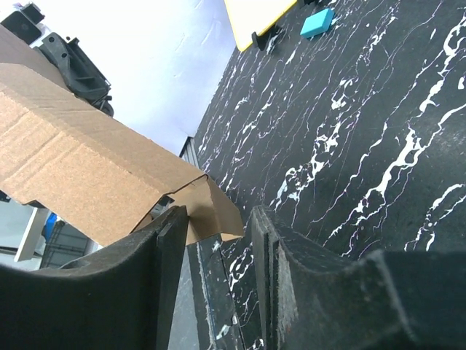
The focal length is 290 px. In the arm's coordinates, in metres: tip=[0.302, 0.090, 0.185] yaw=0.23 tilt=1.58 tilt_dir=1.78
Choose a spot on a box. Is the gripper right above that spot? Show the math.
Box: at (71, 160)
Spot straight below the gripper: (414, 272)
Error right in the picture ≈ -0.015 m
Error up in the picture ≈ 0.014 m
Picture right, in the arm's axes = (cos(yaw), sin(yaw)) = (cos(0.23), sin(0.23)) = (0.974, 0.228)
Picture up, in the arm's axes = (-sin(yaw), cos(yaw)) = (-0.228, 0.974)
Move = error right × picture right + error up × picture up = -0.015 × (0.974, 0.228) + 0.014 × (-0.228, 0.974) = (-0.018, 0.010) m
Goal = tip + move = (0.302, 0.090) + (-0.018, 0.010) = (0.284, 0.100) m
Length of the move = √((-0.018)² + 0.010²) = 0.021 m
Lined up (within 0.02 m)? 0.021 ≥ 0.02, so no
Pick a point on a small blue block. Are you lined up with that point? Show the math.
Small blue block: at (317, 23)
Spot straight below the gripper: (414, 272)
Error right in the picture ≈ 0.031 m (as if seen from straight overhead; perspective puts the point's pixel left of the landing spot)
Error up in the picture ≈ 0.373 m
Picture right, in the arm's axes = (cos(yaw), sin(yaw)) = (cos(0.23), sin(0.23)) = (0.974, 0.228)
Picture up, in the arm's axes = (-sin(yaw), cos(yaw)) = (-0.228, 0.974)
Move = error right × picture right + error up × picture up = 0.031 × (0.974, 0.228) + 0.373 × (-0.228, 0.974) = (-0.055, 0.370) m
Goal = tip + move = (0.302, 0.090) + (-0.055, 0.370) = (0.247, 0.460) m
Length of the move = √((-0.055)² + 0.370²) = 0.374 m
Lined up (within 0.02 m)? 0.374 ≥ 0.02, so no
